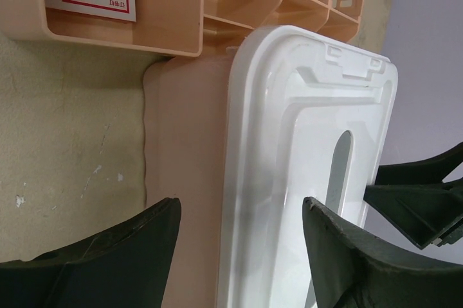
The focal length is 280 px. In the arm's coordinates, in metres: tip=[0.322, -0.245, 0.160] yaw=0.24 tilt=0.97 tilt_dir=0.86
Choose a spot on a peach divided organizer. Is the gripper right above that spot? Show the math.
Peach divided organizer: pixel (181, 27)
Spot straight below the gripper: (240, 203)
Gap right in the image: about 0.023 m (measured in the arm's xy plane; from this camera angle, the point appears left of the landing spot)
Gap up in the image: about 0.093 m
Image right, in the arm's axes = (cos(yaw), sin(yaw)) = (cos(0.24), sin(0.24)) = (0.971, 0.238)
Image up, in the arm's axes = (-sin(yaw), cos(yaw)) = (-0.238, 0.971)
Move = gap right * image right + gap up * image up = 0.023 * (0.971, 0.238) + 0.093 * (-0.238, 0.971) = (0.000, 0.096) m
New position = tip + move = (0.322, -0.245) + (0.000, 0.096) = (0.322, -0.149) m
Length of the move = sqrt(0.000^2 + 0.096^2) = 0.096 m
Lined up (within 0.02 m)? 0.096 >= 0.02, so no
